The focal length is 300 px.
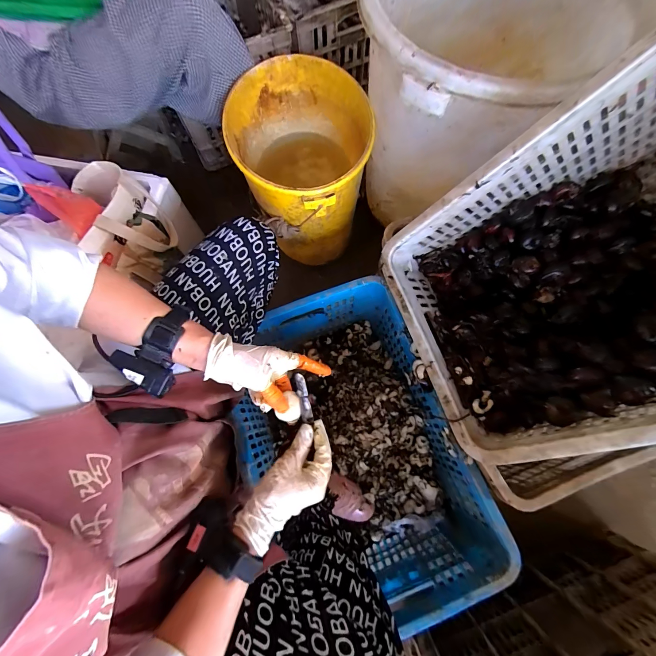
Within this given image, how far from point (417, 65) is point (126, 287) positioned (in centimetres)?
48.0

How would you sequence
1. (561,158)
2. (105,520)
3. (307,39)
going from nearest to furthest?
(105,520) < (561,158) < (307,39)

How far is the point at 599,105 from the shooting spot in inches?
13.02

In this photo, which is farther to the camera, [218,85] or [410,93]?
[218,85]

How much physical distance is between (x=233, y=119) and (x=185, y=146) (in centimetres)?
51.4

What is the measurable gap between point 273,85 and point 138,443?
74.7 cm

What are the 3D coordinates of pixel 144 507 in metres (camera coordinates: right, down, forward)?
(-0.189, 0.184, 0.314)

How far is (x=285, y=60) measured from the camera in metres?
0.63

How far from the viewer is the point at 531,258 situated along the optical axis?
0.45 metres

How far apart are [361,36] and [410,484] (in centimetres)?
109.0

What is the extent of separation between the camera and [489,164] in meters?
0.39

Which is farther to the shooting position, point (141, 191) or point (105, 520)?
point (141, 191)

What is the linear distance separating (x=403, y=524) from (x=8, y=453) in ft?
2.27

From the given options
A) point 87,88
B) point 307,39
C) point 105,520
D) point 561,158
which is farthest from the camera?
point 307,39

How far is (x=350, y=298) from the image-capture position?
1.939ft

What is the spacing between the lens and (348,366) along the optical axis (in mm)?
697

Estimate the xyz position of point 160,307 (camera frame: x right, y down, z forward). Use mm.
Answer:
(-194, -24, 353)

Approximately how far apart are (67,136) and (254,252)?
0.88 m

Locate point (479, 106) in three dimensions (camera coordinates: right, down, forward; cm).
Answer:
(22.3, -32.7, 45.0)

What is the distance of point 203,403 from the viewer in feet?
1.37

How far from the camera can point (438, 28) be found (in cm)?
62.5

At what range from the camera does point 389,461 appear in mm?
641
